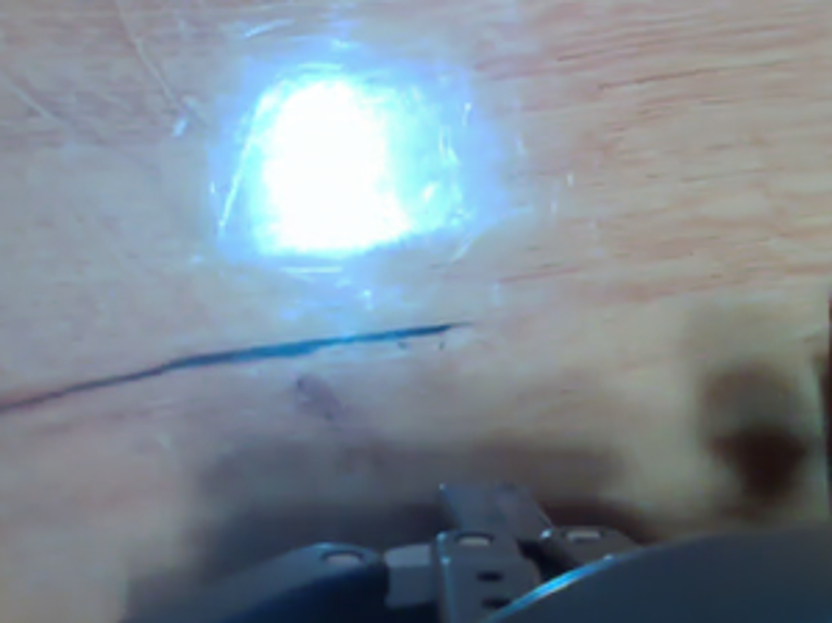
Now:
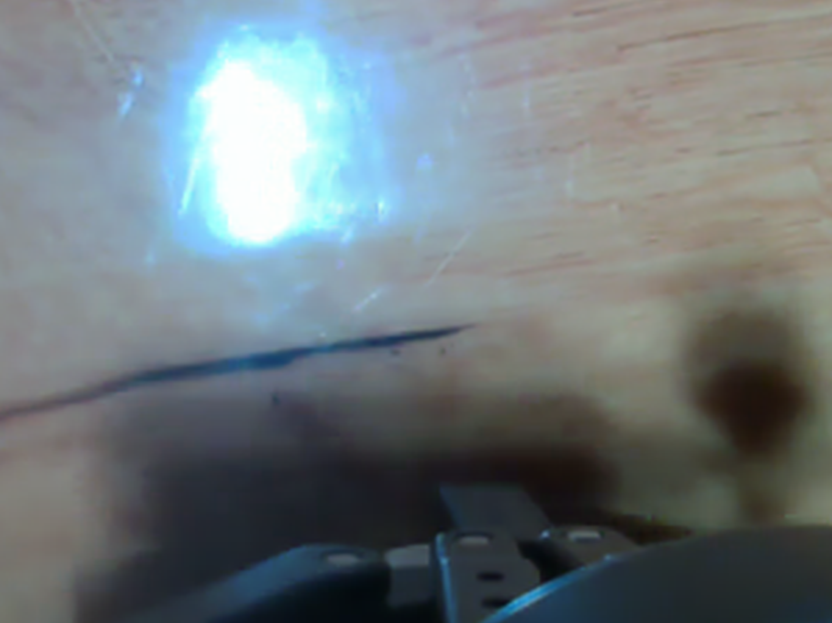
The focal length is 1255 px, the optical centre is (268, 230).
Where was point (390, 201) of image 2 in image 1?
[401, 216]
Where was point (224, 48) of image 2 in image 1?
[262, 84]
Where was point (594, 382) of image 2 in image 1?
[572, 373]
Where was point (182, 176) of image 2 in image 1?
[224, 192]
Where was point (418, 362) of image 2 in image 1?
[422, 353]
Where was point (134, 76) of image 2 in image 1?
[186, 107]
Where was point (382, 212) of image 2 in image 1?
[394, 226]
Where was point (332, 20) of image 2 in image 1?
[353, 62]
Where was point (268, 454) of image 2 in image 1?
[293, 428]
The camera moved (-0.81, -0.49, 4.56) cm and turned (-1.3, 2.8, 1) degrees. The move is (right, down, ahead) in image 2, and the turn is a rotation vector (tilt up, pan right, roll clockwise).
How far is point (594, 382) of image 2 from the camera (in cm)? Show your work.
In image 1: (572, 373)
Lens distortion: small
Without the rotation = (572, 373) rotated by (1.3, -2.8, -1) degrees = (509, 338)
Disparity in x = 509 - 594 = -85 px
Pixels from centre = 509 - 268 = 241 px
Depth = (focal length * move right - pixels from centre * move ahead) / disparity = (1255 * (-0.81) - 241 * 4.56) / (-85) = (-1016.55 - 1098.96) / (-85) = -2115.51 / (-85) = 24.9 cm
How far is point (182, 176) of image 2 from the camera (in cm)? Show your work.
In image 1: (224, 192)
Lens distortion: small
Without the rotation = (224, 192) rotated by (1.3, -2.8, -1) degrees = (161, 165)
Disparity in x = 161 - 182 = -21 px
Pixels from centre = 161 - 268 = -107 px
Depth = (focal length * move right - pixels from centre * move ahead) / disparity = (1255 * (-0.81) - (-107) * 4.56) / (-21) = (-1016.55 - (-487.92)) / (-21) = -528.63 / (-21) = 25.2 cm
